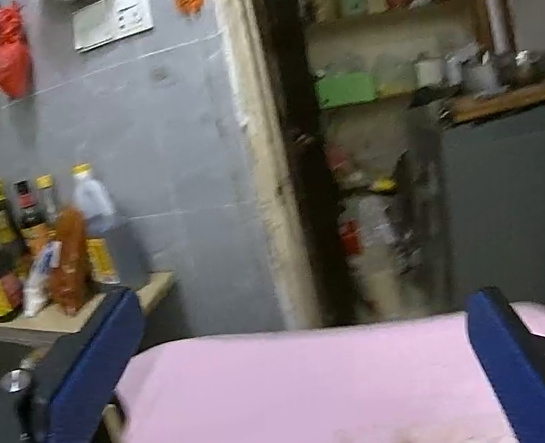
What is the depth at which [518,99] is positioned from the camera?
957mm

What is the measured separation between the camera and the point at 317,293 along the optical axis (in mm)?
886

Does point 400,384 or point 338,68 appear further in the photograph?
point 338,68

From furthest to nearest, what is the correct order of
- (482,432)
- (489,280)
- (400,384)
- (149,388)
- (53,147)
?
(489,280), (53,147), (149,388), (400,384), (482,432)

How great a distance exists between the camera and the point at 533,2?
3.718ft

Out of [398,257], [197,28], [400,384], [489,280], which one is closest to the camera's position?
[400,384]

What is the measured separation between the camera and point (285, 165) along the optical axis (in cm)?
77.7

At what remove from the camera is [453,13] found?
1705 mm

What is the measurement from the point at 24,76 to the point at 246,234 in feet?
1.803

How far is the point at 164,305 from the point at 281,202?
0.344 meters

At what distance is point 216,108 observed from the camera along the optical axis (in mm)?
715

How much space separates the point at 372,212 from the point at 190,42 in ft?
3.845

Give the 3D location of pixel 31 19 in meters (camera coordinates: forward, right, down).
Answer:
(0.714, -0.512, -0.400)

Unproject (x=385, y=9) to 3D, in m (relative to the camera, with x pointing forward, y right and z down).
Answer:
(1.703, 0.503, -0.946)

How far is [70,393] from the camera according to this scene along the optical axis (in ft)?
0.257

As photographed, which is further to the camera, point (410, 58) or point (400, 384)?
point (410, 58)

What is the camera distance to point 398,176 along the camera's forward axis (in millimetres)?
1683

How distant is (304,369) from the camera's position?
46.7 centimetres

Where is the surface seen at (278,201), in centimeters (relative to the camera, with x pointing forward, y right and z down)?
(77.0, 1.1, -3.6)

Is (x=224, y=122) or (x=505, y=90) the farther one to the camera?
(x=505, y=90)

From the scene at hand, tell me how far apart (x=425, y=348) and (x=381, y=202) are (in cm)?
133.2

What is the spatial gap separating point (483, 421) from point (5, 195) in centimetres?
102.1

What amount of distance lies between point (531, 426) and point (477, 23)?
75.84 inches
